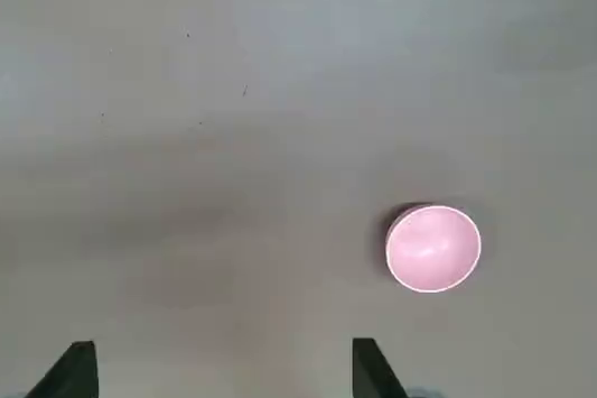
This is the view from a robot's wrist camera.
the pink bowl @ (434, 246) est. width:
0.123 meters
